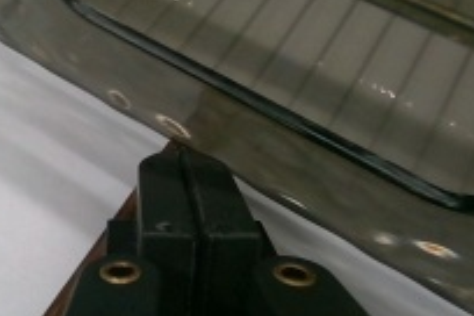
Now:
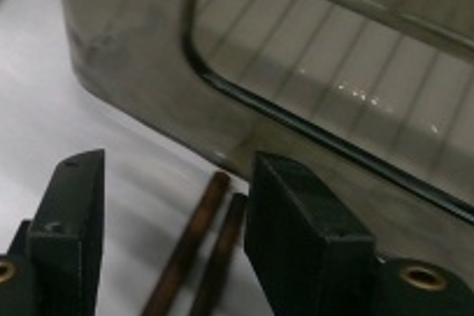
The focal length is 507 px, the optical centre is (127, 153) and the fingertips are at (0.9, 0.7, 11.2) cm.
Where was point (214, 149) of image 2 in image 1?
[111, 93]
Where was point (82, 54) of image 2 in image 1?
out of view
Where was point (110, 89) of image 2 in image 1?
[16, 37]
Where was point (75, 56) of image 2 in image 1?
out of view
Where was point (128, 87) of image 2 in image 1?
[28, 31]
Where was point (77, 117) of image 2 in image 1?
out of view
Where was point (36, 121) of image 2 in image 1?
out of view
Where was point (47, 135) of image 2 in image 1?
out of view
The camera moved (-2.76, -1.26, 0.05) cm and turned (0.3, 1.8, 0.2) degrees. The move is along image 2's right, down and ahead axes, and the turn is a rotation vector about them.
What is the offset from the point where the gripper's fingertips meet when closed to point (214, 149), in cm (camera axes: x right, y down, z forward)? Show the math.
In image 1: (111, 93)
Lens distortion: small
Without the rotation = (111, 93) rotated by (-0.3, -1.8, -0.2) degrees = (95, 96)
Shift in x = 95 − 214 = -119 px
Pixels from centre = 95 − 127 = -32 px
Depth = (focal length × move right − pixels from centre × move ahead) ÷ shift = (507 × (-2.76) − (-32) × 0.05) ÷ (-119) = (-1399.32 − (-1.6)) ÷ (-119) = -1397.72 ÷ (-119) = 11.7 cm
Right of the camera = (x − centre x) × depth ÷ focal length = (214 − 127) × 11.7 ÷ 507 = 2.0 cm
Down from the camera = (y − centre y) × depth ÷ focal length = (149 − 153) × 11.7 ÷ 507 = -0.1 cm
From the fingertips = (right, down, depth) − fingertips = (2.0, -0.1, 11.7) − (0.9, 0.7, 11.2) = (1.1, -0.8, 0.5) cm
Would the fingertips close on that exact spot? maybe
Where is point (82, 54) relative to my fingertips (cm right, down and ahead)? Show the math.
In image 1: out of view, so can't triangulate
Estimated depth ≈ 12.1 cm
Right of the camera = (x − centre x) × depth ÷ focal length = (82 − 127) × 12.1 ÷ 507 = -1.1 cm
Down from the camera = (y − centre y) × depth ÷ focal length = (54 − 153) × 12.1 ÷ 507 = -2.4 cm
From the fingertips = (right, down, depth) − fingertips = (-1.1, -2.4, 12.1) − (0.9, 0.7, 11.2) = (-2.0, -3.1, 0.9) cm
Would the fingertips close on that exact spot? no
